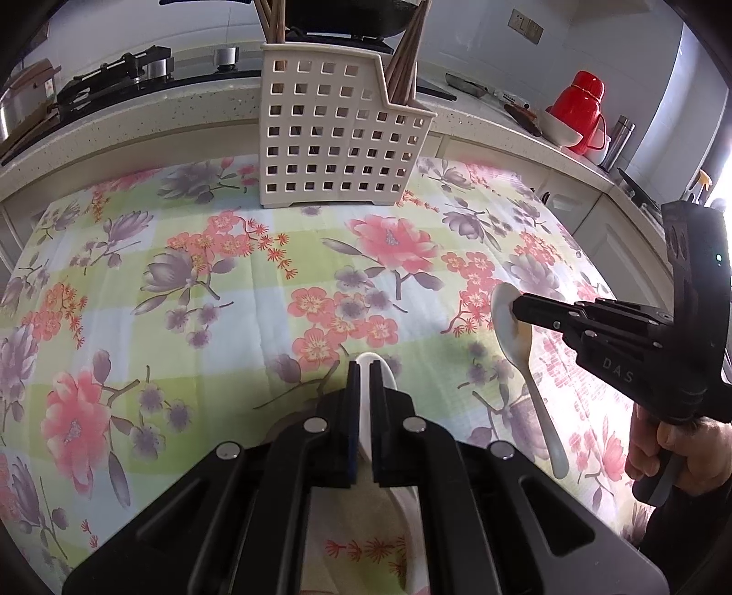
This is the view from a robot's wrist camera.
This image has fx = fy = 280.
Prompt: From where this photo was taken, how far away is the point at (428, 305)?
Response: 8.3 inches.

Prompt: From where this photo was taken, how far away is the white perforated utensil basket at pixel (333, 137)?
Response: 7.7 inches.

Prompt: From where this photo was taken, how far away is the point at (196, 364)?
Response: 5.7 inches.

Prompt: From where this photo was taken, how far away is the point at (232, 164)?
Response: 10.8 inches.

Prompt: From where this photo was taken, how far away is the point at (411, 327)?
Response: 7.7 inches.

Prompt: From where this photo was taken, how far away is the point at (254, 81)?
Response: 9.1 inches.

